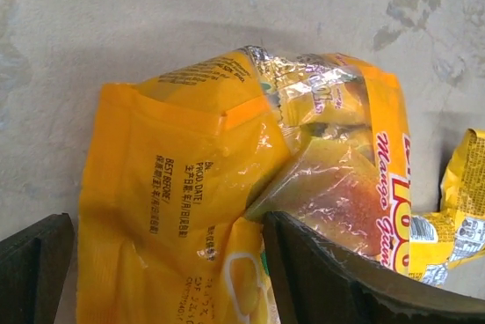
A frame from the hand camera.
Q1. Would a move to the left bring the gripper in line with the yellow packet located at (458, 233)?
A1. no

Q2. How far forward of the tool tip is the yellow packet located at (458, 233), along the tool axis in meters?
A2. 0.070

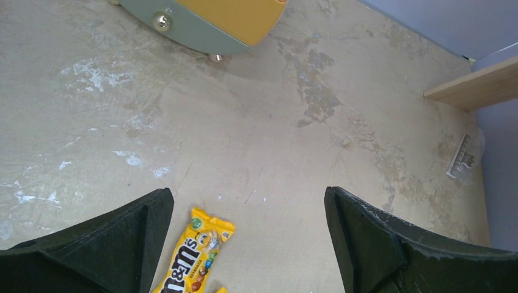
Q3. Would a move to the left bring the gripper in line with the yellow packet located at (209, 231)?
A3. yes

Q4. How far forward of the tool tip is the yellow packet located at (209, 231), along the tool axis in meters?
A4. 0.067

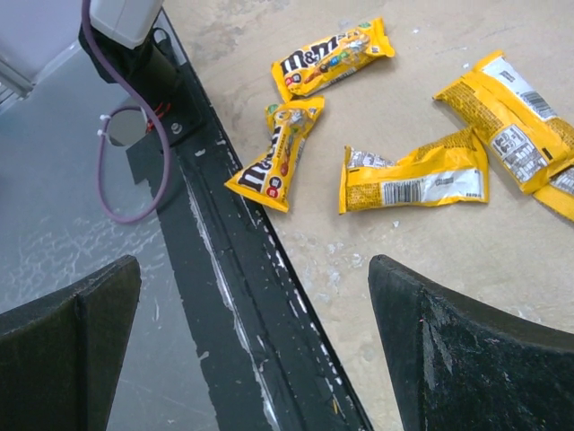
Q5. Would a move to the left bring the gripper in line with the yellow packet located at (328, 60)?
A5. no

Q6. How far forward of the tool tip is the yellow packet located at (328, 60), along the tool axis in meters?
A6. 0.300

